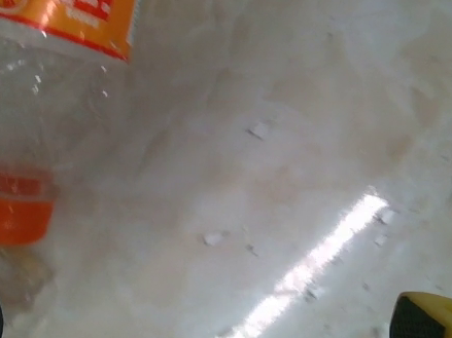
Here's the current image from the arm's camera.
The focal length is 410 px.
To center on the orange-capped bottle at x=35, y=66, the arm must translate left.
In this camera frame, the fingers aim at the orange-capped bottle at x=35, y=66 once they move up.
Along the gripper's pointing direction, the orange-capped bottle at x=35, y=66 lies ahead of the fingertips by 1.9 inches.
